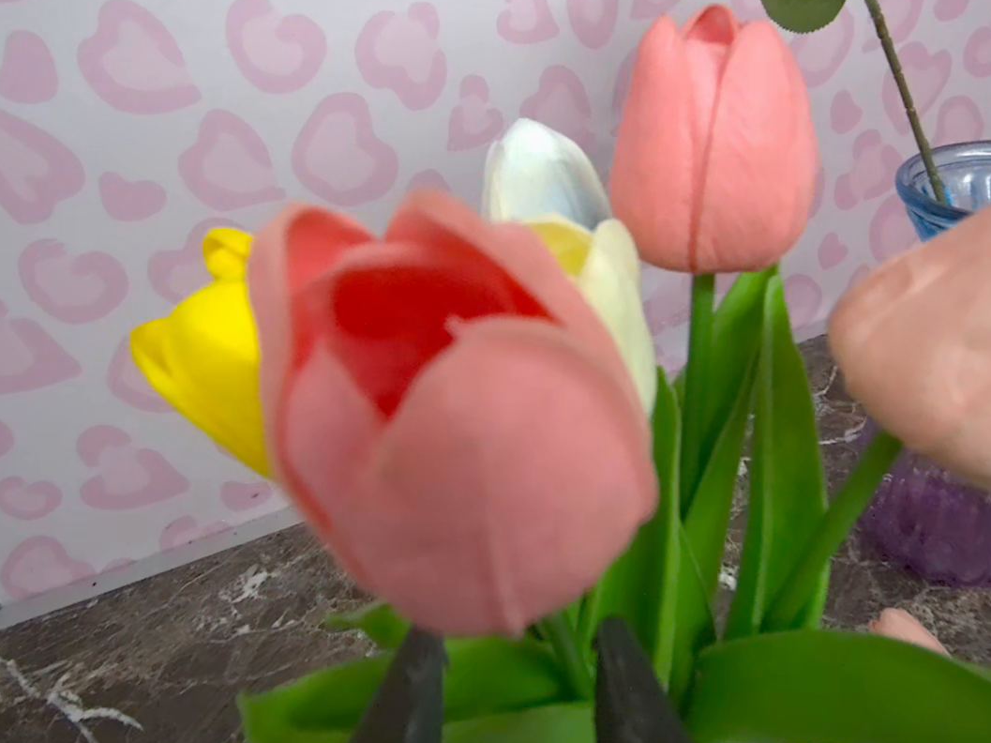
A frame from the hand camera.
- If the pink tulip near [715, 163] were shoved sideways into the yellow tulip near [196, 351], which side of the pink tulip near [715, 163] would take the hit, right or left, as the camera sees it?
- left
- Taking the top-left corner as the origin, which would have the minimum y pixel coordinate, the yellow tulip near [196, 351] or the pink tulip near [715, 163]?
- the pink tulip
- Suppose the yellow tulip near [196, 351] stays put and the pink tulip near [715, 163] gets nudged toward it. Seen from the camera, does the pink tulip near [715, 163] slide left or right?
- left
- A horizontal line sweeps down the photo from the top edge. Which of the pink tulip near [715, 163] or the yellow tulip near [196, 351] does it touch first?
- the pink tulip
